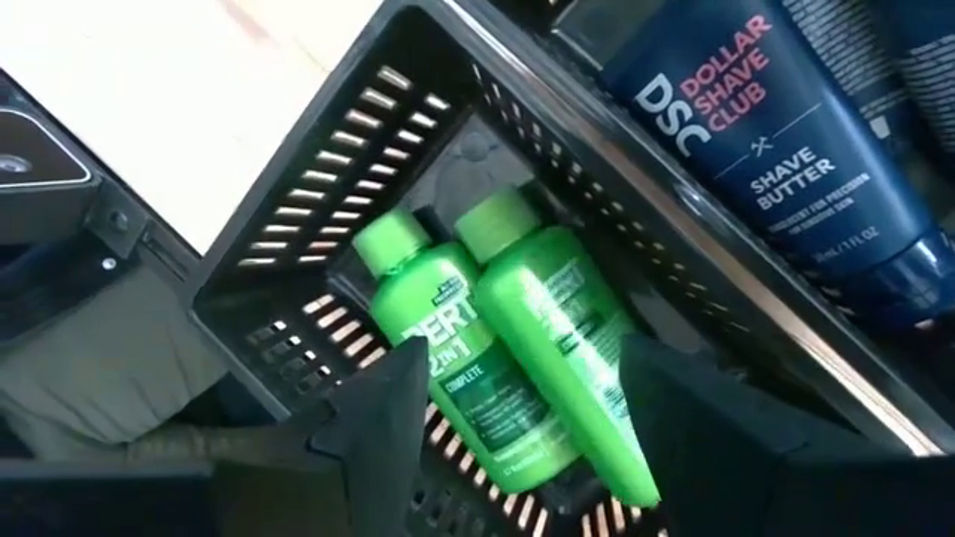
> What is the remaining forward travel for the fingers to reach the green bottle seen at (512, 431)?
2 centimeters.
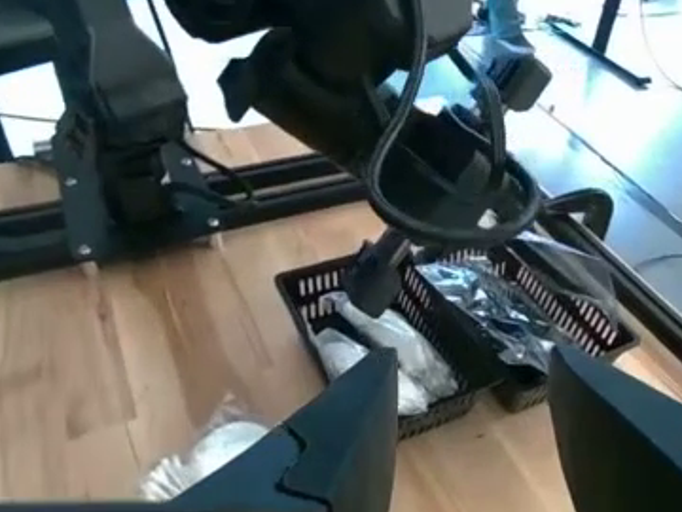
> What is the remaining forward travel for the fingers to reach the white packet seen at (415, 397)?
24 centimeters.
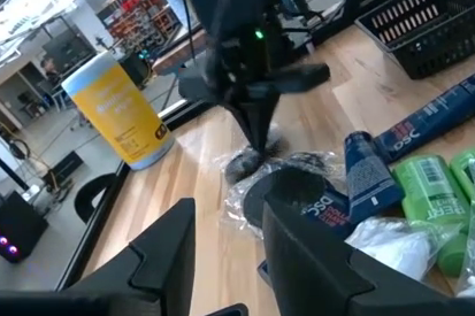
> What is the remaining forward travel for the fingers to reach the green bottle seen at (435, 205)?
12 centimeters.
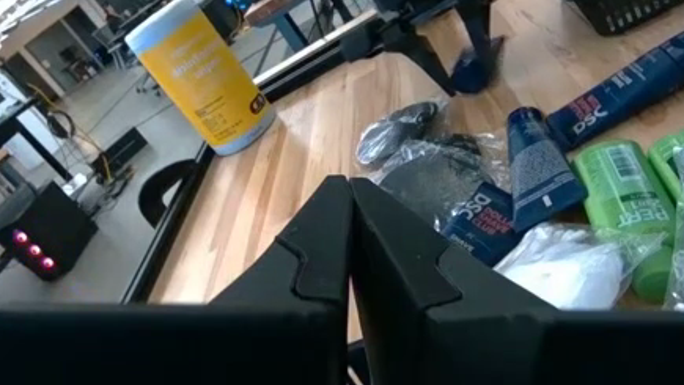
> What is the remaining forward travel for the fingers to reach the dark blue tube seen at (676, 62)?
22 centimeters.
